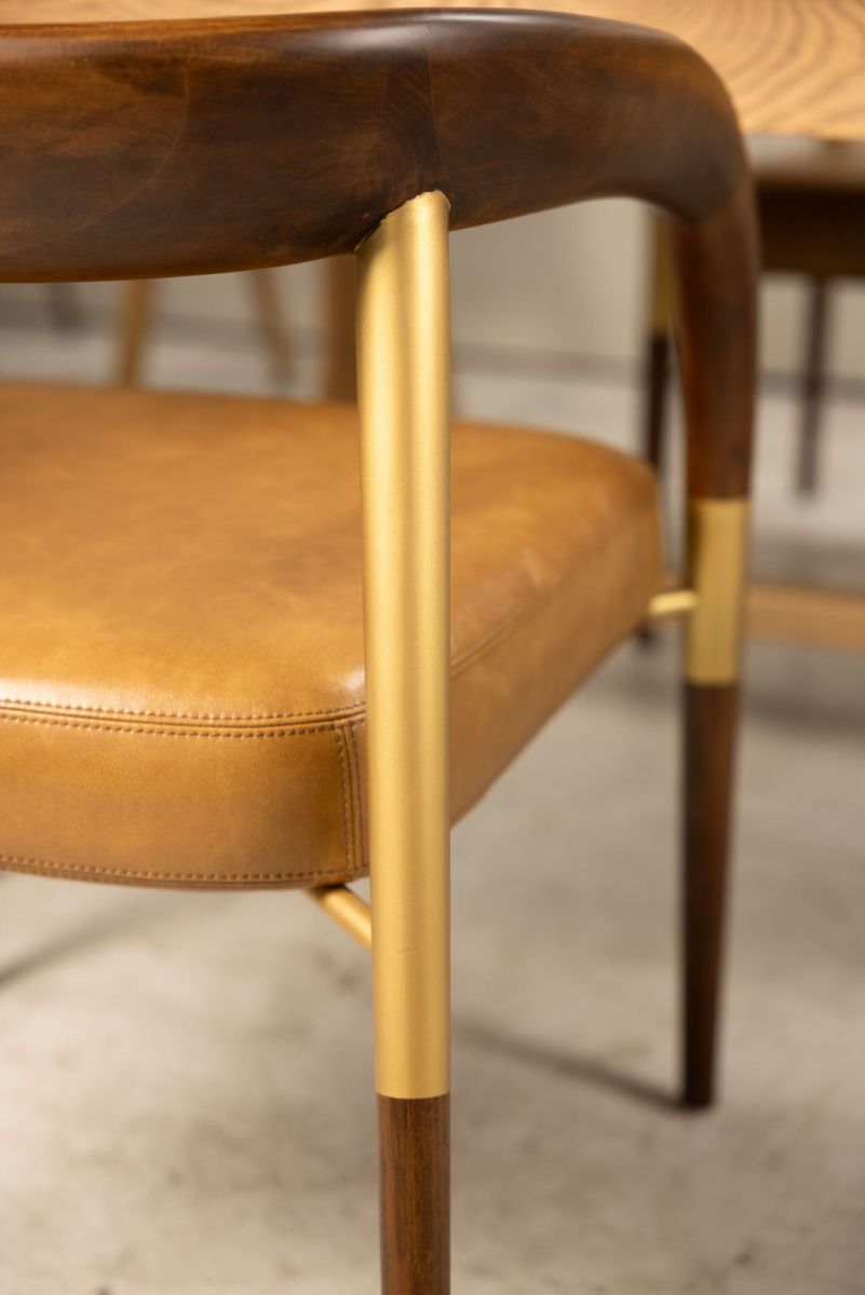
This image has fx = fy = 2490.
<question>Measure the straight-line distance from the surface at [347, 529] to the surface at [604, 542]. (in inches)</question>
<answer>5.5 in.</answer>
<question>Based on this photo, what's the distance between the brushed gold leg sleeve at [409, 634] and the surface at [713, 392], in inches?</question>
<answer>15.7 in.</answer>
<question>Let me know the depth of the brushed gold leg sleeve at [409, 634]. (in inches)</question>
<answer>37.6 in.</answer>
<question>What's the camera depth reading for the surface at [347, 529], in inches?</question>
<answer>45.3 in.</answer>
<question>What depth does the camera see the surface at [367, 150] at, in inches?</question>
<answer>34.9 in.</answer>
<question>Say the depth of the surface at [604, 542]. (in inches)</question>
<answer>47.8 in.</answer>
